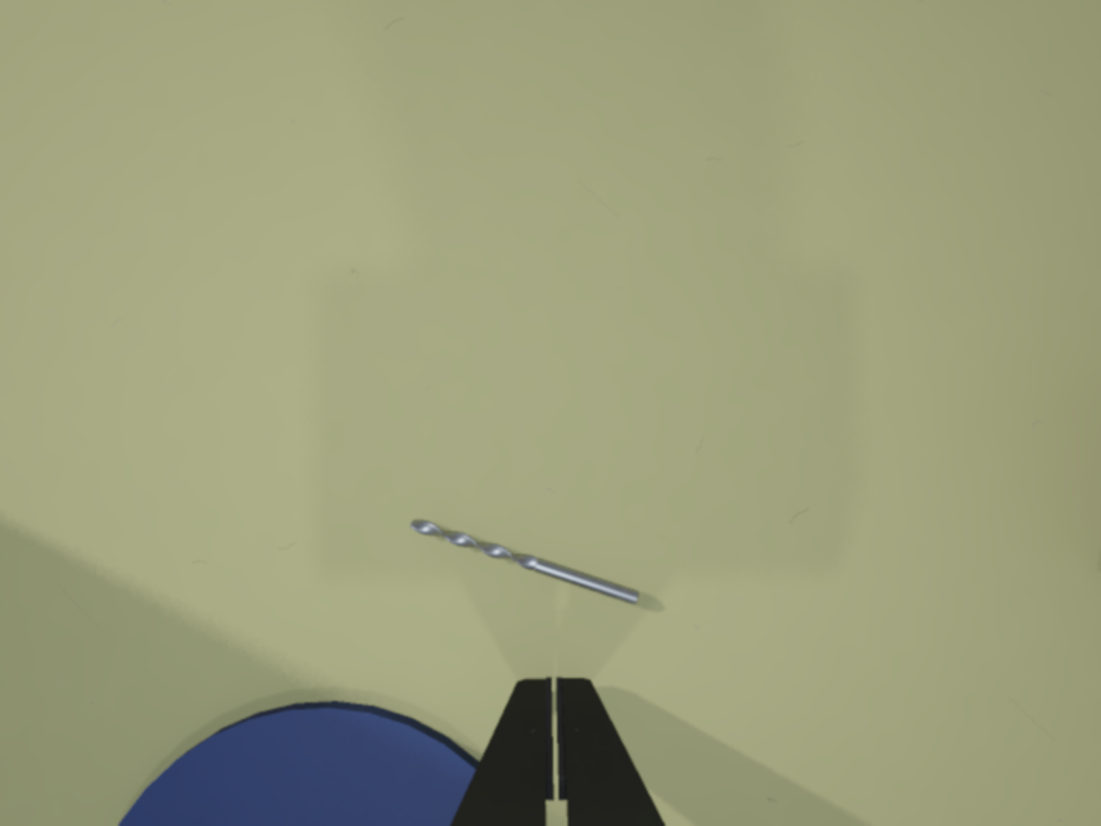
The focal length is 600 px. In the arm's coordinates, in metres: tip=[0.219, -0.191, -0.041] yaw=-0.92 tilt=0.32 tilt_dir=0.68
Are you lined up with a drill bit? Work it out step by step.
Drill bit: pixel (532, 563)
Going straight down, the gripper lands at: (554, 681)
Gap right in the picture ≈ -0.004 m
Gap up in the picture ≈ 0.027 m
Picture right, in the arm's axes = (cos(yaw), sin(yaw)) = (cos(-0.92), sin(-0.92)) = (0.606, -0.796)
Picture up, in the arm's axes = (-sin(yaw), cos(yaw)) = (0.796, 0.606)
Move = gap right × picture right + gap up × picture up = -0.004 × (0.606, -0.796) + 0.027 × (0.796, 0.606) = (0.019, 0.020) m
Target = tip + move = (0.219, -0.191) + (0.019, 0.020) = (0.238, -0.171) m
Length of the move = √(0.019² + 0.020²) = 0.028 m
Lined up (within 0.02 m)? 0.028 ≥ 0.02, so no
